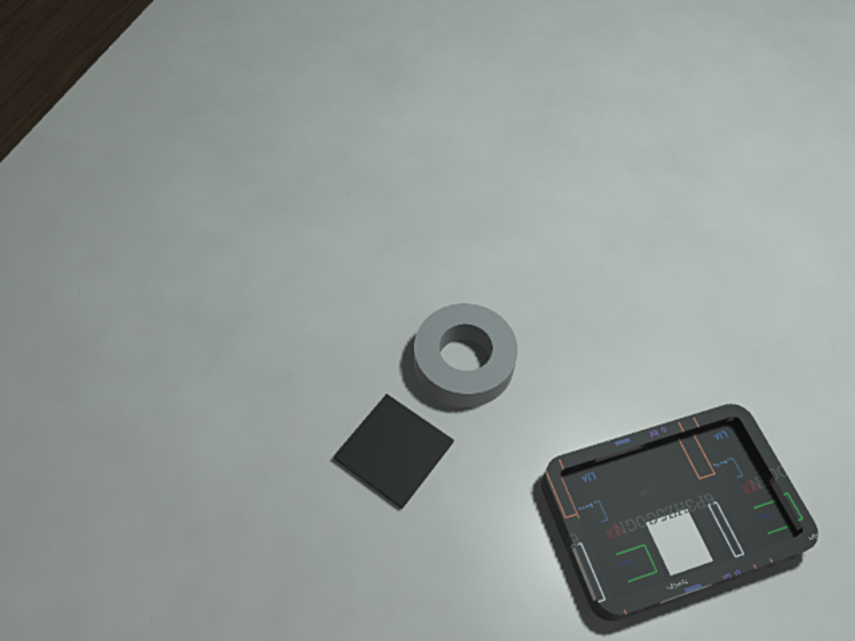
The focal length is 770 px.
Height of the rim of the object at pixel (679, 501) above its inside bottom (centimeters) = 1.0
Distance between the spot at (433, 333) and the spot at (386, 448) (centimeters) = 7.4
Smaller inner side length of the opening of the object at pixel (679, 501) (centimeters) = 7.1
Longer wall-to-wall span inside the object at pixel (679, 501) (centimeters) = 11.2
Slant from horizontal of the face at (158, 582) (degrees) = 0
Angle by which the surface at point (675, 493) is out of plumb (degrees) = 90
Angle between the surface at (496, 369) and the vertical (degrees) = 90
